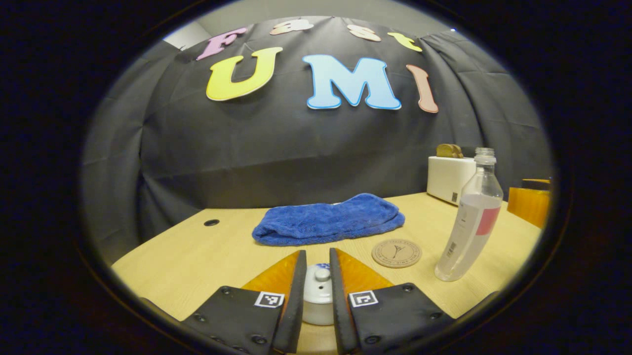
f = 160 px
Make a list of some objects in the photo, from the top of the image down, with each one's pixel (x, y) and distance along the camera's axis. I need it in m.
colorful letter sign: [327, 71], 0.495 m
colorful letter sign: [220, 87], 0.454 m
colorful letter sign: [426, 103], 0.511 m
blue towel: [363, 214], 0.383 m
round brown coaster: [396, 253], 0.232 m

